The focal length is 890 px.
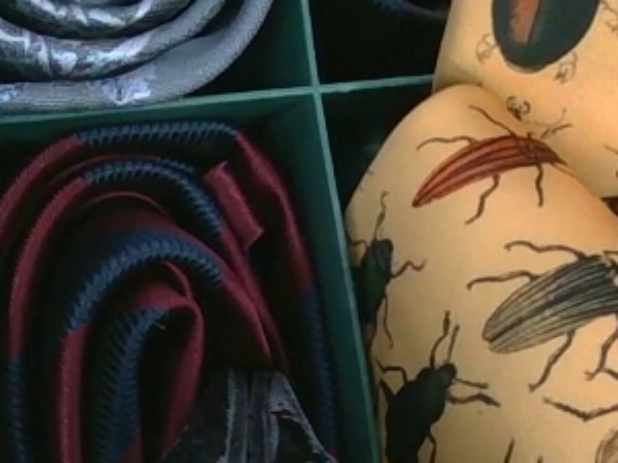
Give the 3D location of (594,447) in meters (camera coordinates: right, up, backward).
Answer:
(0.032, -0.025, -0.103)

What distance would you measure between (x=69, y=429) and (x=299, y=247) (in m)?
0.042

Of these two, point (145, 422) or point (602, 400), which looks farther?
point (145, 422)

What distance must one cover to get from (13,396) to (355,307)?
0.162ft

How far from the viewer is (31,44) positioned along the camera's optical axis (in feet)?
0.406

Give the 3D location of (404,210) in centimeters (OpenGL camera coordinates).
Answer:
(1.3, 0.3, -12.3)

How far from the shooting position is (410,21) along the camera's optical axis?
153 millimetres

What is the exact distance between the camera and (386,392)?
0.122 metres

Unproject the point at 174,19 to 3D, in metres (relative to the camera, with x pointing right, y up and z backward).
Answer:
(-0.020, 0.031, -0.130)

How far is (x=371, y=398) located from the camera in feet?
0.407

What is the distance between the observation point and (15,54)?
12.3cm

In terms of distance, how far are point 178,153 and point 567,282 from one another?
58 mm

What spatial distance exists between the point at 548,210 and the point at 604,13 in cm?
2.7

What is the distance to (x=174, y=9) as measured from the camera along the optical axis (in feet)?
0.425

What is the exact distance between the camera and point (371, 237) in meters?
0.126

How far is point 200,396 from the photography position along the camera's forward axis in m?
0.131

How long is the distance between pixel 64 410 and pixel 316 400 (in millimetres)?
35

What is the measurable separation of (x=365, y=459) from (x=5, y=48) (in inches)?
3.00

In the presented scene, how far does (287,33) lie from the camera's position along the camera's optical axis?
0.447 ft
